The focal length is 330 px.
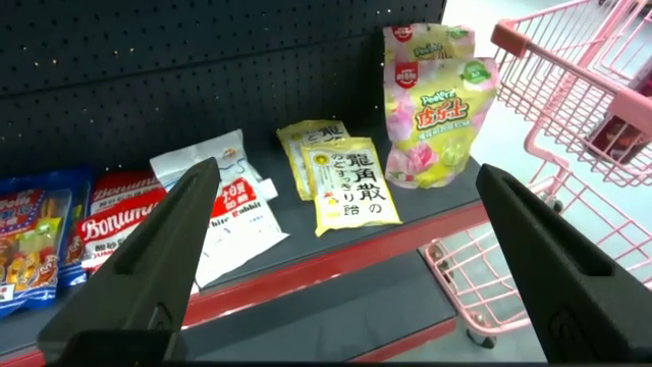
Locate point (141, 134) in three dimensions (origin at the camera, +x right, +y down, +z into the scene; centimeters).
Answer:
(-30.6, -9.4, 56.6)

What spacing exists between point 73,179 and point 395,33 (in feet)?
1.91

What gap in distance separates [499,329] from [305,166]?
622 millimetres

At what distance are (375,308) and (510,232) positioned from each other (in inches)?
30.70

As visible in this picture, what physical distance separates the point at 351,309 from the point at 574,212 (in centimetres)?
95.7

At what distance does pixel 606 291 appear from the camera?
0.248 feet

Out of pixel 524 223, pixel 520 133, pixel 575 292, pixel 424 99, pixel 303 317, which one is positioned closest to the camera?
pixel 575 292

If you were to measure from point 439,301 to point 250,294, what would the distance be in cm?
56.6

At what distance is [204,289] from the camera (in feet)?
1.47

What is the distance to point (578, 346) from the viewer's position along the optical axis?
0.08 metres

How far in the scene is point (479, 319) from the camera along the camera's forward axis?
2.678 ft

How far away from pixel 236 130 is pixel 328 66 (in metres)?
0.20

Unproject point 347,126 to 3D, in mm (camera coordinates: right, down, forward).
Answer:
(50, -125, 673)

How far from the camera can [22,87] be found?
461mm

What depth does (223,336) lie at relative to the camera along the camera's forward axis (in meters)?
0.78

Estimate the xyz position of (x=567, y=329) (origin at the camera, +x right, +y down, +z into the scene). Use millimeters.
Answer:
(60, 34, 82)

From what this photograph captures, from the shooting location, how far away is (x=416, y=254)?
0.93 m

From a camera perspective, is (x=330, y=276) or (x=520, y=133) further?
(x=520, y=133)

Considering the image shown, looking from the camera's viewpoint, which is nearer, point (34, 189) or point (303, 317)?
point (34, 189)

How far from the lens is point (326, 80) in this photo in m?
0.62

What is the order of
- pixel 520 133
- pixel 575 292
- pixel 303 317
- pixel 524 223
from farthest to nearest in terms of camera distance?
pixel 520 133, pixel 303 317, pixel 524 223, pixel 575 292

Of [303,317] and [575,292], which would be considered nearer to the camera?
[575,292]

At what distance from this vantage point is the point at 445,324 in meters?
0.83
